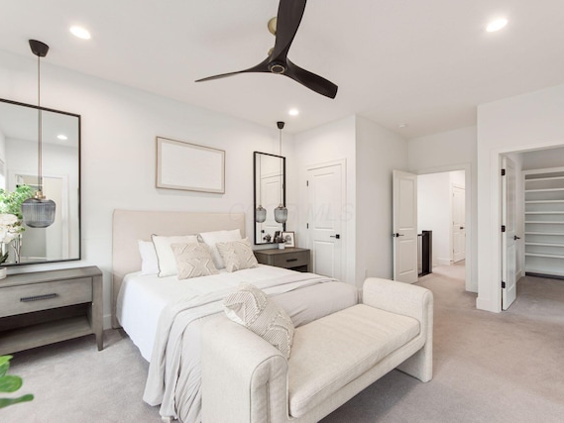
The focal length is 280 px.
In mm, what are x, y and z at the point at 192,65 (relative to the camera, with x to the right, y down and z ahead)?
(-840, -1378, 2698)

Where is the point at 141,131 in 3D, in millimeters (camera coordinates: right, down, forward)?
(-1580, -903, 3229)

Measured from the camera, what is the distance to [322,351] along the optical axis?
1.53m

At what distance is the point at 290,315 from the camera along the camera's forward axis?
192 centimetres

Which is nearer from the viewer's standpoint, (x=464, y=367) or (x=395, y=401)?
(x=395, y=401)

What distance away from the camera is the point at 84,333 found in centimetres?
250

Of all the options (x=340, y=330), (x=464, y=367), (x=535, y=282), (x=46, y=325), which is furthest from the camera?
(x=535, y=282)

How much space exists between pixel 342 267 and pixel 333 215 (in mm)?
775

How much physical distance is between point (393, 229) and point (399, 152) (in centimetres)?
139

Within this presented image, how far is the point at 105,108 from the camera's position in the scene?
9.88 ft

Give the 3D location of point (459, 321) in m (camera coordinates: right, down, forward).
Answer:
(2.00, 1.24, 3.11)

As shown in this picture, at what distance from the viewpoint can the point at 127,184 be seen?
3.13 meters

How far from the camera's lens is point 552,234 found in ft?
16.7

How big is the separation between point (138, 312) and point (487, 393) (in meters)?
2.64

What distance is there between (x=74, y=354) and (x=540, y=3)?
176 inches

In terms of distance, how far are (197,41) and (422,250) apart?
17.5 ft

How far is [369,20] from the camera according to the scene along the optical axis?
2.05m

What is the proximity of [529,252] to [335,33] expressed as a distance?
5.90 metres

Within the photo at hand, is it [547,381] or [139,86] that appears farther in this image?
[139,86]

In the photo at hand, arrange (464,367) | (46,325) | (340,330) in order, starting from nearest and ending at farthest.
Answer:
(340,330), (464,367), (46,325)

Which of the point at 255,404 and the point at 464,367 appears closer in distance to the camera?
the point at 255,404

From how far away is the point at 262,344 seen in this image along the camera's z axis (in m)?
1.23

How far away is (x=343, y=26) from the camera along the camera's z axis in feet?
6.95
